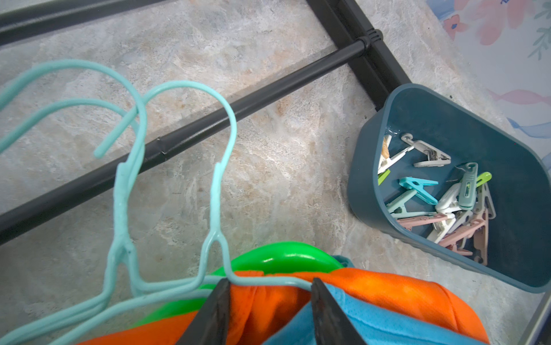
Is the teal clothespin seen at (397, 205) within a radius of 100 millimetres around the gripper fingertips?
Options: Yes | No
No
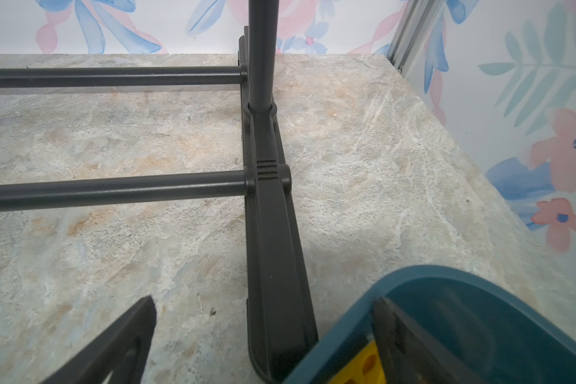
Is the dark teal bin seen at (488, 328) within a radius of 50 millimetres around the gripper fingertips?
Options: Yes | No
No
